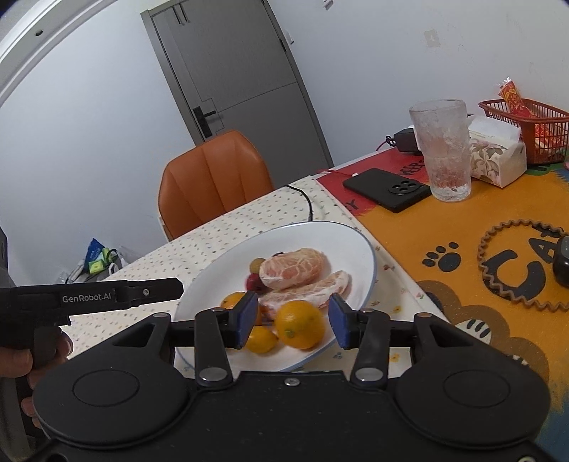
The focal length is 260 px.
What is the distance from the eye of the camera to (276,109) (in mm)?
1787

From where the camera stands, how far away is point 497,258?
0.20 metres

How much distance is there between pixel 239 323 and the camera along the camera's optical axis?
0.10 meters

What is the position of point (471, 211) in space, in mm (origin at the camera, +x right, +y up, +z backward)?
(223, 29, -277)

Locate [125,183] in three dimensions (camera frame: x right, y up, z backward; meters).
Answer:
(-1.283, 0.394, -1.718)

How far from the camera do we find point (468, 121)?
341 mm

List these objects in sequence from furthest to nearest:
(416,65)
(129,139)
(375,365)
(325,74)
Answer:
(129,139) > (325,74) > (416,65) > (375,365)

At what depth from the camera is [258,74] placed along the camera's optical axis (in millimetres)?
1647

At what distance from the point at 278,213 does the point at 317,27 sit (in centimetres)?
120.7

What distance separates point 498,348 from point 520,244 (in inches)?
5.08

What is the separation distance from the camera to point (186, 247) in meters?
0.52

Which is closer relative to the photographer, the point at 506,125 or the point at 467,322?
the point at 467,322

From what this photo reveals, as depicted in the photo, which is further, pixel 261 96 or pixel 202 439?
pixel 261 96

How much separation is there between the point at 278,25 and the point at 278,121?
0.78 meters

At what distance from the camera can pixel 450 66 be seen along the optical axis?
0.53 metres

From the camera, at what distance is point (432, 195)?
0.34m

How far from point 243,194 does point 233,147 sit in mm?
194
